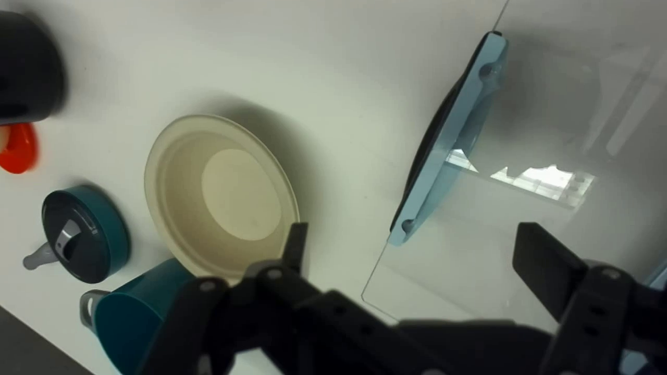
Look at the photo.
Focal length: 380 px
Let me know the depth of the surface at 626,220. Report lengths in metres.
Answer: Approximately 0.235 metres
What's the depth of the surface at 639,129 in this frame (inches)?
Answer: Approximately 8.6 inches
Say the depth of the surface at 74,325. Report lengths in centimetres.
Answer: Approximately 55.9 centimetres
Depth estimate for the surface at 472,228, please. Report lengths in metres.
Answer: Approximately 0.274 metres
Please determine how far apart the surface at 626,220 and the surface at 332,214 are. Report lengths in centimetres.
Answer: Approximately 19.9 centimetres
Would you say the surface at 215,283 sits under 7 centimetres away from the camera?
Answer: No
